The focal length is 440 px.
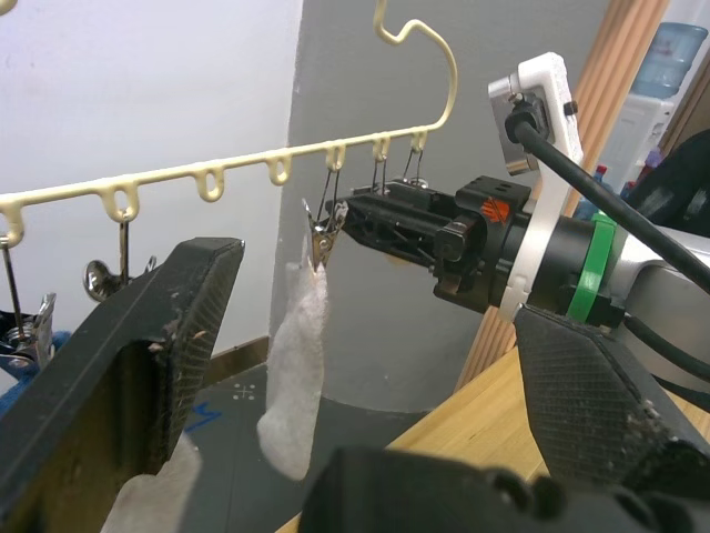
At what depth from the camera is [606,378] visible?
7.2 cm

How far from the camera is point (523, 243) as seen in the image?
0.587 ft

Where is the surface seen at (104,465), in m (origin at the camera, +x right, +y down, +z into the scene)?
(-0.037, 0.029, 0.064)

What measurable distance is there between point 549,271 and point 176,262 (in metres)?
0.147

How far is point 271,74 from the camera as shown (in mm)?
882

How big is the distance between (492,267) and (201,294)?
0.142m

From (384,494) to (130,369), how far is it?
0.130ft

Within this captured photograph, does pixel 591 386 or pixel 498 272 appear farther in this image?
pixel 498 272

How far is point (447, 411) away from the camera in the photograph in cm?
45.8

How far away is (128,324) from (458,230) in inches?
5.41

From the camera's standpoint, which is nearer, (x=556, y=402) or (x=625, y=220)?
(x=556, y=402)

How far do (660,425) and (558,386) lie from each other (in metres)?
0.022

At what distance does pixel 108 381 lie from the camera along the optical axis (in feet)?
0.199

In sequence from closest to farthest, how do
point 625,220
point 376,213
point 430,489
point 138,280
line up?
point 430,489
point 138,280
point 625,220
point 376,213

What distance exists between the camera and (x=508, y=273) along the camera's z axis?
182mm

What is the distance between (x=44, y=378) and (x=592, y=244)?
0.584ft

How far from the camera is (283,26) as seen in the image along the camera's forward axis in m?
0.863

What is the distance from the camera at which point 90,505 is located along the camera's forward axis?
0.064 m

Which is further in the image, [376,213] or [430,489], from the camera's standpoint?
[376,213]

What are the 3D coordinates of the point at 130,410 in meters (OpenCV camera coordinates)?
(-0.033, 0.021, 0.065)

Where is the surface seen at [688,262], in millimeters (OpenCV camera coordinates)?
(102, -1, 132)

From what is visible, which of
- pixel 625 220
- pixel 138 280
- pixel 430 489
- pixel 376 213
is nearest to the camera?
pixel 430 489

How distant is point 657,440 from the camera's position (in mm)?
62
